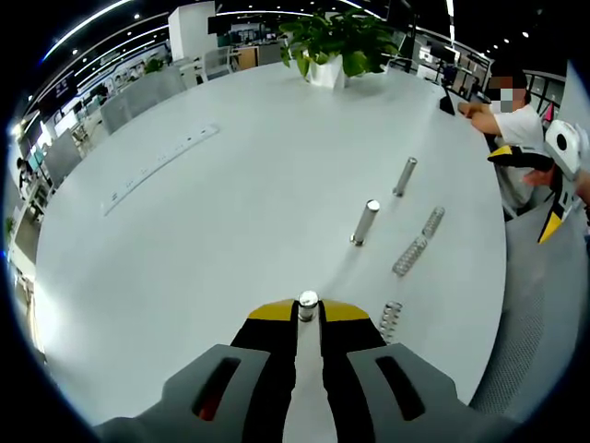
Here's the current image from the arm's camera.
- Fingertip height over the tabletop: 4.6 centimetres
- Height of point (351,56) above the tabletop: 12.8 centimetres
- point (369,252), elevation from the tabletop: 0.0 centimetres
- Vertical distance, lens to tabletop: 17.3 centimetres
